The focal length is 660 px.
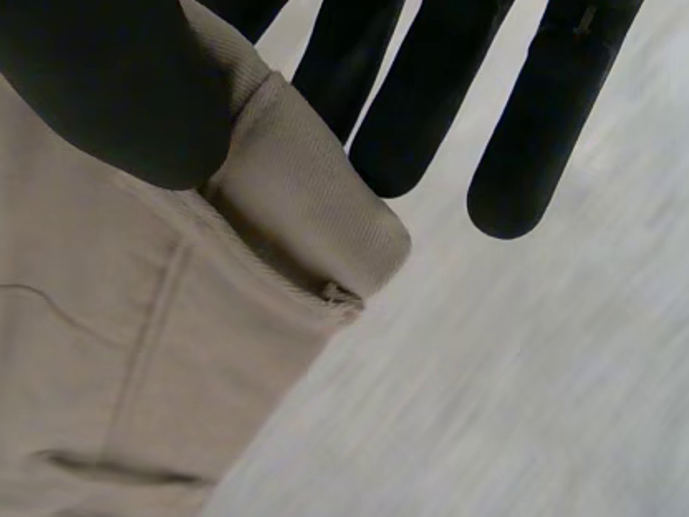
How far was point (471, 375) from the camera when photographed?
1.647ft

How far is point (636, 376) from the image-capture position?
1.631ft

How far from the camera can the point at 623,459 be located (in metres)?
0.490

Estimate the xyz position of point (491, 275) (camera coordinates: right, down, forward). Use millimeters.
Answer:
(111, 13, 511)

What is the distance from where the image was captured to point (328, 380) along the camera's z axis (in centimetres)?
50.8

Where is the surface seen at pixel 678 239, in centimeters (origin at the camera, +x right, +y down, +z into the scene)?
(25.1, -1.5, 50.7)

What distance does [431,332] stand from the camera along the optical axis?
0.508m

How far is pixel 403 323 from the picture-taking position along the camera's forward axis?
50.9 centimetres

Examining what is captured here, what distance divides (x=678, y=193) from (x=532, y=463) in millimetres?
232

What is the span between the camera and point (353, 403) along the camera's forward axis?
1.653ft

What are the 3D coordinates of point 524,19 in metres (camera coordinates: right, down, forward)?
(0.149, -0.199, 0.539)

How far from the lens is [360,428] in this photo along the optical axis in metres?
0.501

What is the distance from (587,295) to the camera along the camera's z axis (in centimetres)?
50.6

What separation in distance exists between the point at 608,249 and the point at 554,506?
19.2 centimetres

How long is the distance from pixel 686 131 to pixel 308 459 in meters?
0.384

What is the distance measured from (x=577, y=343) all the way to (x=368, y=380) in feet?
0.517

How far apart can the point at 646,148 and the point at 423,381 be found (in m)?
0.251

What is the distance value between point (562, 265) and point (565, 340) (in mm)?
56
